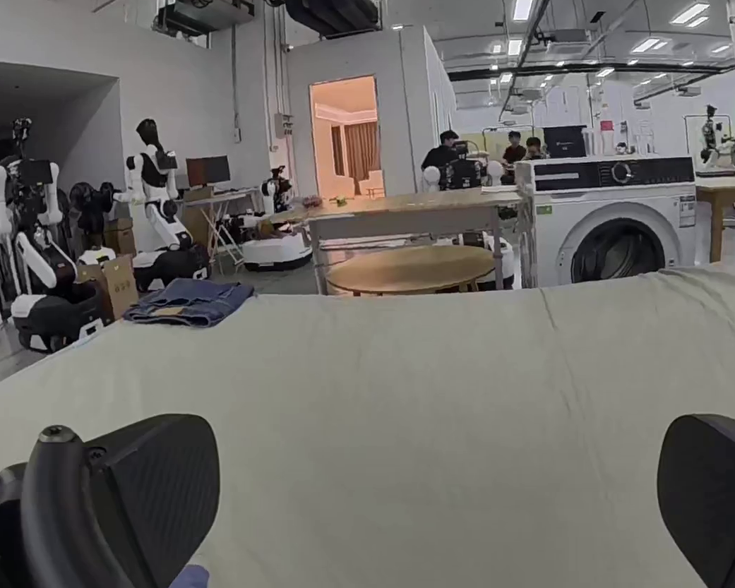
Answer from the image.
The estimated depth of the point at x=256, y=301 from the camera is 101.3 cm.
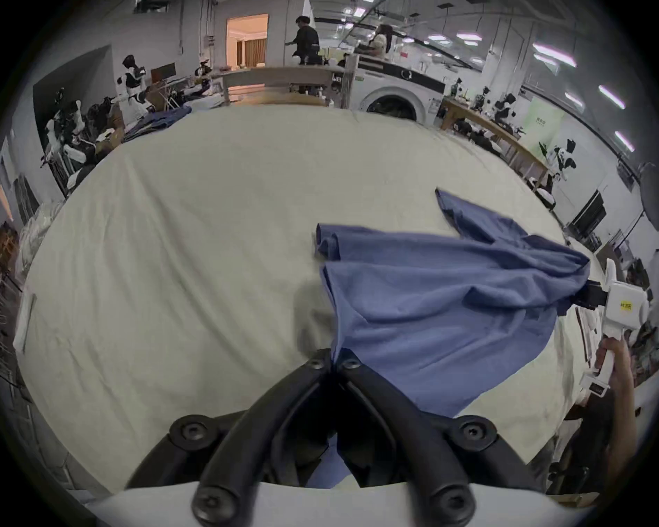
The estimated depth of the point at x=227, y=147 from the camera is 33.8 cm.
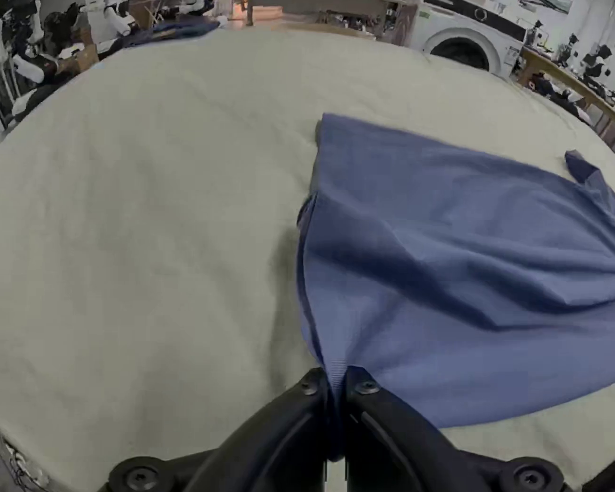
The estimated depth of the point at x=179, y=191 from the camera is 21.1 cm.
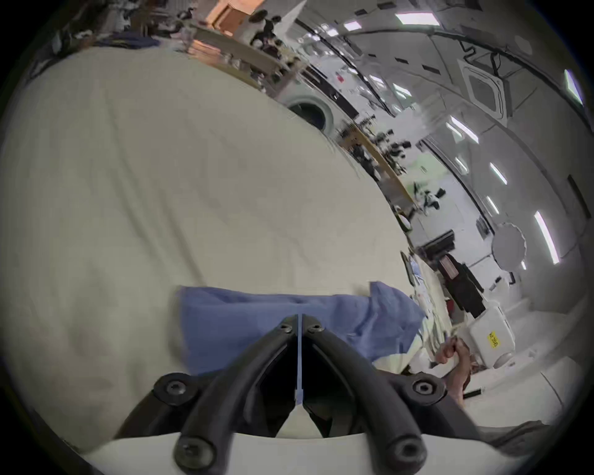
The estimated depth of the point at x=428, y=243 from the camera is 409.8 cm.
